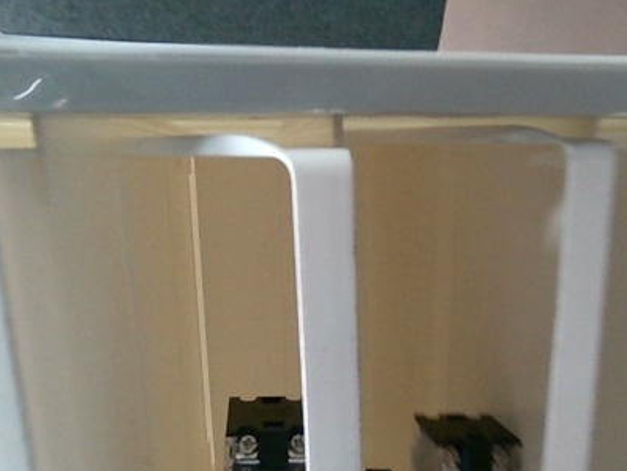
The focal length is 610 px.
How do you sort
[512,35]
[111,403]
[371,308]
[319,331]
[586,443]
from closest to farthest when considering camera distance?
[319,331], [586,443], [111,403], [371,308], [512,35]

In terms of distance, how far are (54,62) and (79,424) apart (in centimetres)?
8.3

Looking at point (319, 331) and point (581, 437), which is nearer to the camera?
point (319, 331)

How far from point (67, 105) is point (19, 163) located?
1.9 cm

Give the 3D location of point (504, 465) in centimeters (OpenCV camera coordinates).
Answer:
(6.2, 7.5, 18.9)

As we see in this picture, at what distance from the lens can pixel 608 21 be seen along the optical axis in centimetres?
30.0

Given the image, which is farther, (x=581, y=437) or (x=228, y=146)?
(x=581, y=437)

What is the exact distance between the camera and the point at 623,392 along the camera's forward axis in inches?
8.96

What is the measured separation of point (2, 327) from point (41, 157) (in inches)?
1.47

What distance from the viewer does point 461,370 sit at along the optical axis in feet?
0.759

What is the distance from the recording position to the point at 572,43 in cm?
33.6

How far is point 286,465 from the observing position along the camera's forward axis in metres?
0.178

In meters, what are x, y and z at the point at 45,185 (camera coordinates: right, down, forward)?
(-0.057, -0.010, 0.139)

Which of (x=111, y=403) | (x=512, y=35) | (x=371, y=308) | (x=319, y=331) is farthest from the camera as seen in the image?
(x=512, y=35)

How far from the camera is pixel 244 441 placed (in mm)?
183

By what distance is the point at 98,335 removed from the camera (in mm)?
167

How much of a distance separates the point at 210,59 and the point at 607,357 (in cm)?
19.0

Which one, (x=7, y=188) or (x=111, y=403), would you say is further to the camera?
(x=111, y=403)

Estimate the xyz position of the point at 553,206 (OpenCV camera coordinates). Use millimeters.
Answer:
(61, -7, 150)

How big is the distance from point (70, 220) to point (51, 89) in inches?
1.64

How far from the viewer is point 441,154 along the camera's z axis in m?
0.248

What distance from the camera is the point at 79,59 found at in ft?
0.390

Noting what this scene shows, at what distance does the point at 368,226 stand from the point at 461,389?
0.090 m
